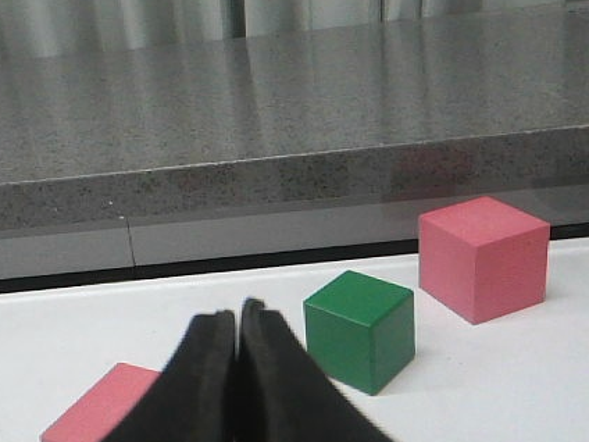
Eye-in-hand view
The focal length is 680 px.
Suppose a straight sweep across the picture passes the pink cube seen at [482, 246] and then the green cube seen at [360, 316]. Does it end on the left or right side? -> left
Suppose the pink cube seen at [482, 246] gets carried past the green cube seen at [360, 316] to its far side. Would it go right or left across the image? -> left
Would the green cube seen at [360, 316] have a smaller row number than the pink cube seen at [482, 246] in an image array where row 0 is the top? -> no
